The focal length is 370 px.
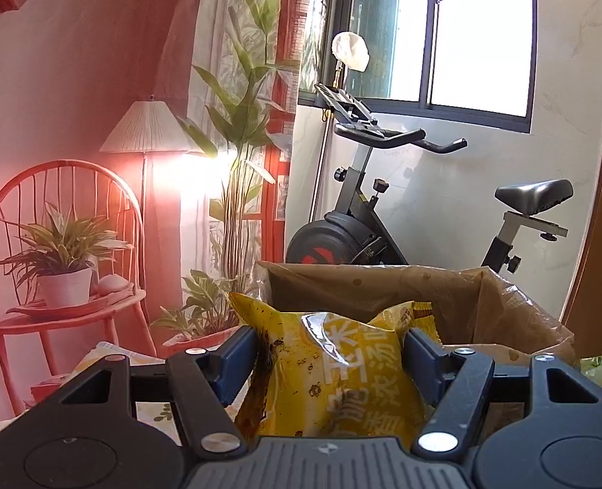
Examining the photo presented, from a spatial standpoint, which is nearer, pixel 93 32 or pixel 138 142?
pixel 93 32

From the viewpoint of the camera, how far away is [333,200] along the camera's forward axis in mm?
1709

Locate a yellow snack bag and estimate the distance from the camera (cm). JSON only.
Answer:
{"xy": [336, 381], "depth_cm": 11.3}

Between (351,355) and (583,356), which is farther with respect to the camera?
(583,356)

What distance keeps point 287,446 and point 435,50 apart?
1760 millimetres

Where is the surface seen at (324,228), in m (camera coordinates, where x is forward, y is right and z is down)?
(1.449, 0.094, -0.063)

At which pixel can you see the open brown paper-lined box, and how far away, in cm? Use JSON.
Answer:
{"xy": [484, 293], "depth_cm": 43.5}

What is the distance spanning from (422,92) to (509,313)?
139.9cm

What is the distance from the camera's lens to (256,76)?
3.206ft

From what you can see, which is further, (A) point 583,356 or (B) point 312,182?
(B) point 312,182

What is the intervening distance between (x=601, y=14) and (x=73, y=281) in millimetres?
1838

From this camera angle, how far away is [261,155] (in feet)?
3.56

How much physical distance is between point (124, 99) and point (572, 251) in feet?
4.70

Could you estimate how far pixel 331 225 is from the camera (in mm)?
1424

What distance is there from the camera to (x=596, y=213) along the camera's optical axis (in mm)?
540

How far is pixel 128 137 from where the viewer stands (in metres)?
0.77

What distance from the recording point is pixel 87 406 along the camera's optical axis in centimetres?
6.6

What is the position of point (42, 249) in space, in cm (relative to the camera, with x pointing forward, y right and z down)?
(67.5, -57.8, 0.9)

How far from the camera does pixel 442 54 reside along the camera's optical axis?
1.42 metres
